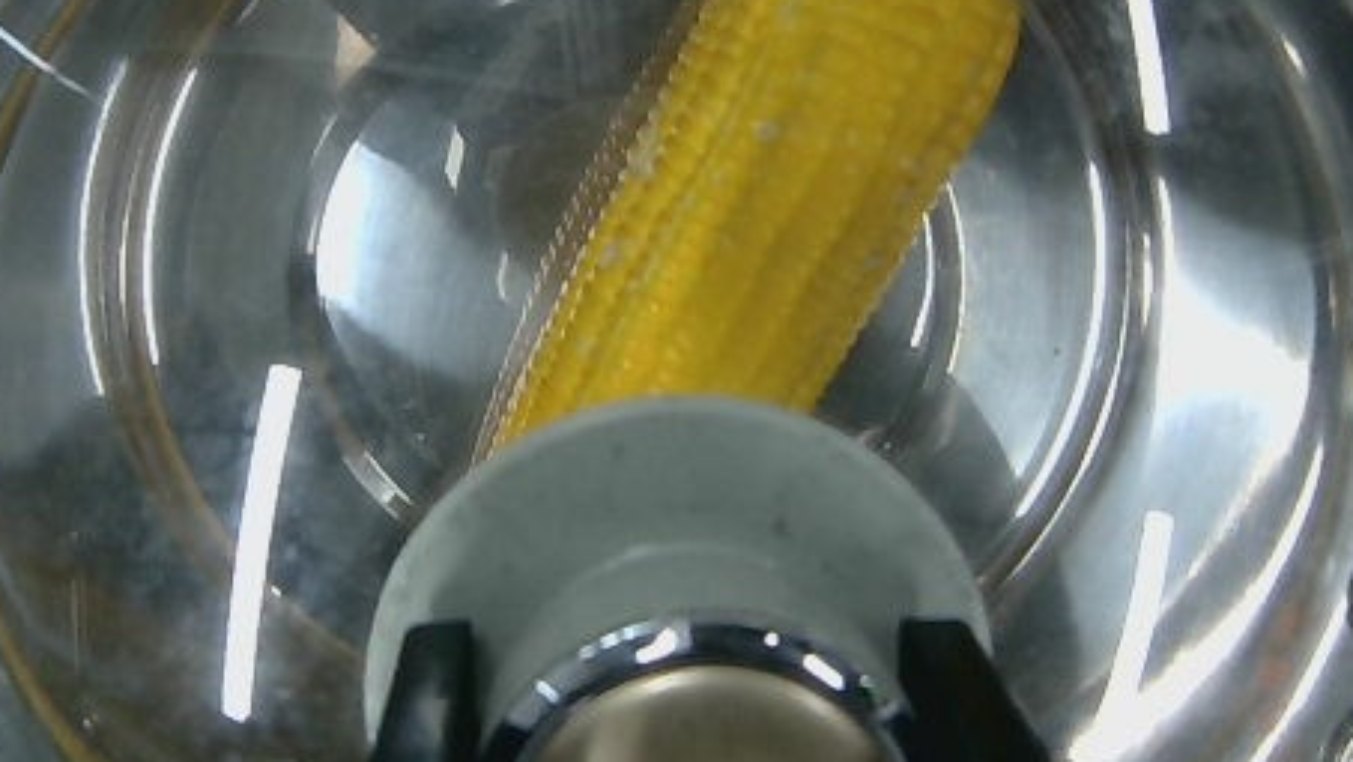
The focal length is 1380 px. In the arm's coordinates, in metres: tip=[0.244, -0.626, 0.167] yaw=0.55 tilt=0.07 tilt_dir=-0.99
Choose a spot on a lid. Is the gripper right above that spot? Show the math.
Lid: at (234, 85)
Going straight down, the gripper lands at: (687, 708)
Offset right in the picture ≈ -0.072 m
Offset up in the picture ≈ 0.065 m
Picture right, in the arm's axes = (cos(yaw), sin(yaw)) = (cos(0.55), sin(0.55)) = (0.853, 0.523)
Picture up, in the arm's axes = (-sin(yaw), cos(yaw)) = (-0.523, 0.853)
Move = offset right * picture right + offset up * picture up = -0.072 * (0.853, 0.523) + 0.065 * (-0.523, 0.853) = (-0.095, 0.018) m
Goal = tip + move = (0.244, -0.626) + (-0.095, 0.018) = (0.149, -0.608) m
Distance to move = sqrt((-0.095)^2 + 0.018^2) = 0.097 m
Lined up (within 0.02 m)? 0.097 >= 0.02, so no
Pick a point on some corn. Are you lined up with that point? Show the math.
Corn: at (846, 55)
Going straight down, the gripper lands at: (687, 708)
Offset right in the picture ≈ 0.029 m
Offset up in the picture ≈ 0.071 m
Picture right, in the arm's axes = (cos(yaw), sin(yaw)) = (cos(0.55), sin(0.55)) = (0.853, 0.523)
Picture up, in the arm's axes = (-sin(yaw), cos(yaw)) = (-0.523, 0.853)
Move = offset right * picture right + offset up * picture up = 0.029 * (0.853, 0.523) + 0.071 * (-0.523, 0.853) = (-0.012, 0.076) m
Goal = tip + move = (0.244, -0.626) + (-0.012, 0.076) = (0.232, -0.550) m
Distance to move = sqrt((-0.012)^2 + 0.076^2) = 0.077 m
Lined up (within 0.02 m)? 0.077 >= 0.02, so no
